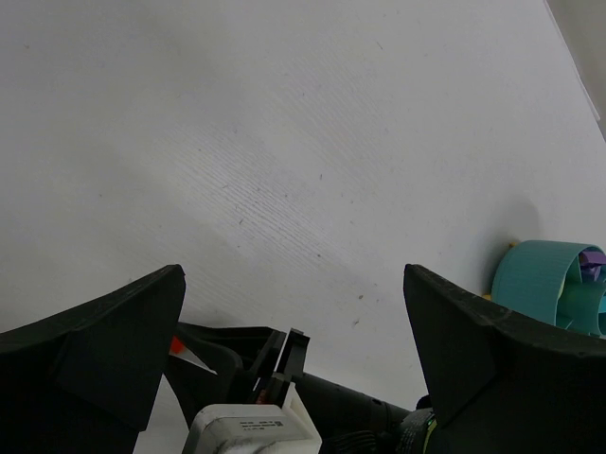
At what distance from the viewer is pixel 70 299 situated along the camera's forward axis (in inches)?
9.74

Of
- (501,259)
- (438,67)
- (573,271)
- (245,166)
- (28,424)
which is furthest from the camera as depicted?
(501,259)

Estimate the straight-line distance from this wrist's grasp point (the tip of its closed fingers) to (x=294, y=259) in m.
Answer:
0.19

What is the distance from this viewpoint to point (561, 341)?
0.07 m

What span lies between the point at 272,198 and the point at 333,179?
2.65 inches

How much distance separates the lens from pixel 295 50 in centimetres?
31.8

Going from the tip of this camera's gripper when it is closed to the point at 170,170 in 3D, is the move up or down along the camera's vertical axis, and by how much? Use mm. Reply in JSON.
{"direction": "up", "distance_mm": 62}

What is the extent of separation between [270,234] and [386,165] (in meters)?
0.15

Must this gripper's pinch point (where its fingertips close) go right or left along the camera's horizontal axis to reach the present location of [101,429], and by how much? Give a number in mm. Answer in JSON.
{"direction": "left", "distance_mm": 45}

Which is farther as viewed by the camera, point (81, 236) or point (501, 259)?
point (501, 259)

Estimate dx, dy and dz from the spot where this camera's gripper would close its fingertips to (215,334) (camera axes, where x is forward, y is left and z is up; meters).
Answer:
(0.121, 0.060, -0.058)

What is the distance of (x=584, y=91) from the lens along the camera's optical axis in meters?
0.60

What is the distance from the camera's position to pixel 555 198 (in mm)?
578

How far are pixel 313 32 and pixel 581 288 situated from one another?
0.42 metres

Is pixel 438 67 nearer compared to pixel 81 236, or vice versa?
pixel 81 236

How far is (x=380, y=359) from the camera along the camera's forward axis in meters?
0.41

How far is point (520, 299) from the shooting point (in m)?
0.45

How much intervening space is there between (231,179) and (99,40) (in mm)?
127

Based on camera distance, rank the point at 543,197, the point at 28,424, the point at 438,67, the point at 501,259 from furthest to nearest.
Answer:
the point at 543,197 > the point at 501,259 > the point at 438,67 > the point at 28,424

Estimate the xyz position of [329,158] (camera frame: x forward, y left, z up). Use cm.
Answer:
(34.7, -2.2, 6.9)

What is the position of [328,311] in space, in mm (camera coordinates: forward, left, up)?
(363, -22, -78)

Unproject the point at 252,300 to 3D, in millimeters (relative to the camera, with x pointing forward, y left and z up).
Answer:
(319, 46, -58)

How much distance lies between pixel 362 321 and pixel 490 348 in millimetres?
315

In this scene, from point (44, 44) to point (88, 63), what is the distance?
0.02m

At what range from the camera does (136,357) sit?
0.362ft

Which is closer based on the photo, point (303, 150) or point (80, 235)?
point (80, 235)

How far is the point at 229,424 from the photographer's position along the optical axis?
13.2 centimetres
